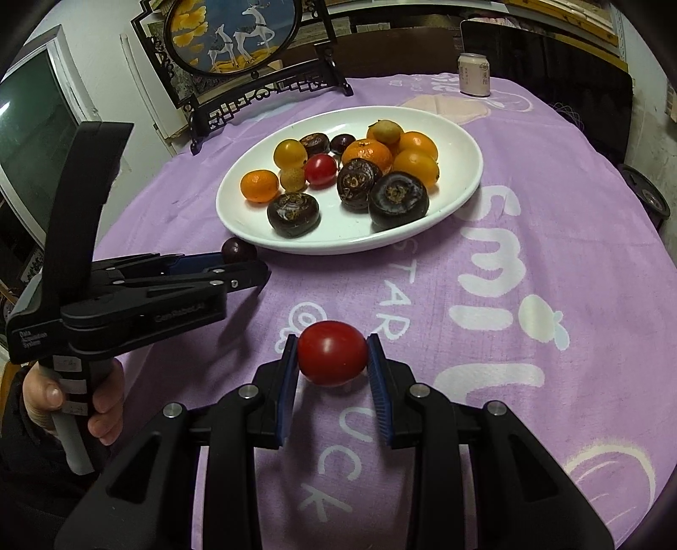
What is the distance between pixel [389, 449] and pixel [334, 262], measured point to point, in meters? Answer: 0.128 m
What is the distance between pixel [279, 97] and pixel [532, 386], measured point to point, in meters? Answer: 0.678 m
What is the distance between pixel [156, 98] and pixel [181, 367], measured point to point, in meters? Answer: 1.597 m
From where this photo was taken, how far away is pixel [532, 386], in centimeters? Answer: Pixel [532, 386] sits about 10.0 cm away.
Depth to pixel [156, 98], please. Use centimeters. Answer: 94.1 cm from the camera.
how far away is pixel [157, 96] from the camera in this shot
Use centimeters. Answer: 94.2 cm.
